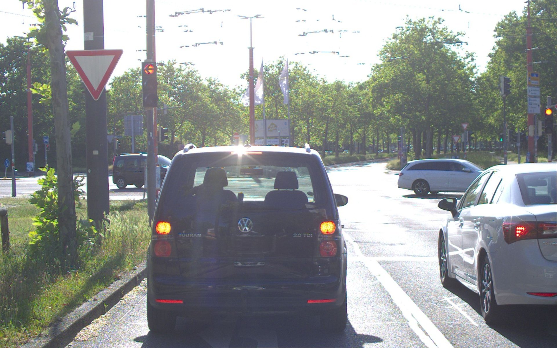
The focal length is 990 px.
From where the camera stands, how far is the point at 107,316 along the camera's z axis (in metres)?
9.41

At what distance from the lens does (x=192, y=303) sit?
802 cm

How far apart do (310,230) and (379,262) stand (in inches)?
269

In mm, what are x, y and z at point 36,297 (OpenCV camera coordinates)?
(-2217, 1165, 9178)

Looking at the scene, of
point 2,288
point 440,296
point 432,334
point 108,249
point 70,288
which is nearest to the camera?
point 432,334

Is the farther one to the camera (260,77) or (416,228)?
(260,77)

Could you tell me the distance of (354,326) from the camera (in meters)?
9.10

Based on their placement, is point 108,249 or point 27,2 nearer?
point 27,2

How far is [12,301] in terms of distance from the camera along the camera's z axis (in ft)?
29.8

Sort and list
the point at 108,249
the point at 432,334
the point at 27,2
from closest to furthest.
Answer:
the point at 432,334 → the point at 27,2 → the point at 108,249

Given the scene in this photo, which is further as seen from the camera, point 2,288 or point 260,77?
point 260,77

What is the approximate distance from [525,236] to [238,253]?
7.77 feet

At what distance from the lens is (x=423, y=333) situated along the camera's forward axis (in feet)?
28.2

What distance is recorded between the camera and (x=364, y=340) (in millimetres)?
8400

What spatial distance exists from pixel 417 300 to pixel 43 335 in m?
4.31

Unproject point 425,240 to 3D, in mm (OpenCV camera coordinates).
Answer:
(2783, 1305, 18547)

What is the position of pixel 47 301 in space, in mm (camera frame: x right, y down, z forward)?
(-2081, 1179, 9013)

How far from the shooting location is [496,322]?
349 inches

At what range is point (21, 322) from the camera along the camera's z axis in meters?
7.95

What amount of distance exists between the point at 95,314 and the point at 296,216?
225 cm

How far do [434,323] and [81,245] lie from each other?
502 cm

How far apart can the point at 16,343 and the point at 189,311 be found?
1380mm

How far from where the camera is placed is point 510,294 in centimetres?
846
